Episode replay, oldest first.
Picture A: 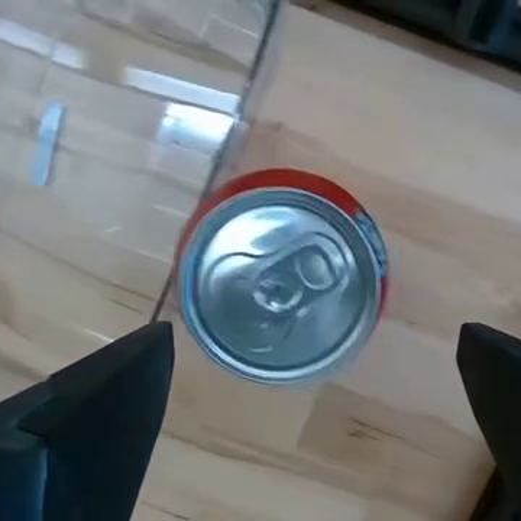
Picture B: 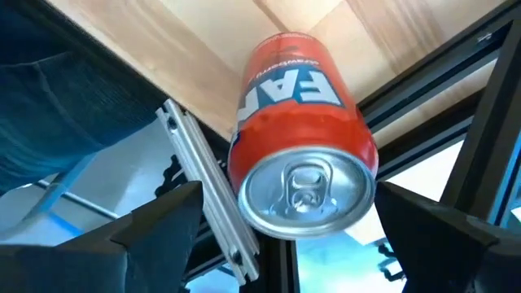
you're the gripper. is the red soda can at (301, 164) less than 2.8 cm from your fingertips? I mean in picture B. Yes.
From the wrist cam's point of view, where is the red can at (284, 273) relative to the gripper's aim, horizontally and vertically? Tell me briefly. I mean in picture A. Correction is 0.7 cm left and 0.6 cm up.
